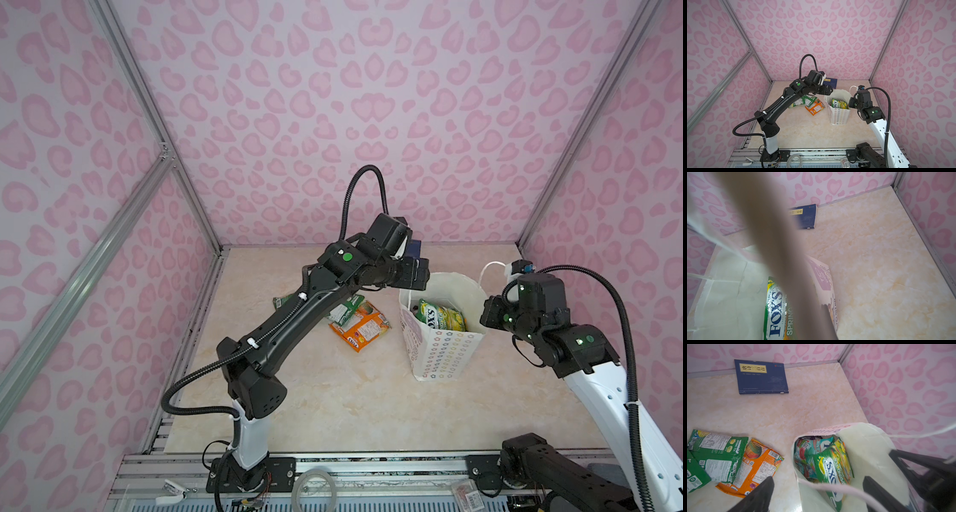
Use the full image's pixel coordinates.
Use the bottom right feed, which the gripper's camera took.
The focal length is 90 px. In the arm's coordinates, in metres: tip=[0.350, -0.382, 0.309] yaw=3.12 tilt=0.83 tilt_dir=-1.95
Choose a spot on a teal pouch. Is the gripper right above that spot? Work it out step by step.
Teal pouch: pixel (807, 455)
Spot straight below the gripper: (788, 465)
Gap right in the picture ≈ 0.040 m
Gap up in the picture ≈ 0.031 m
Picture right, in the arm's axes = (cos(yaw), sin(yaw)) = (cos(3.12), sin(3.12)) = (-1.000, 0.022)
Picture up, in the arm's axes = (-sin(yaw), cos(yaw)) = (-0.022, -1.000)
Move = gap right * picture right + gap up * picture up = 0.040 * (-1.000, 0.022) + 0.031 * (-0.022, -1.000) = (-0.041, -0.030) m
New position = tip + move = (0.350, -0.382) + (-0.041, -0.030) = (0.309, -0.412) m
Distance to move = sqrt((-0.041)^2 + (-0.030)^2) = 0.051 m
Lined up (within 0.02 m)? 0.051 >= 0.02, so no
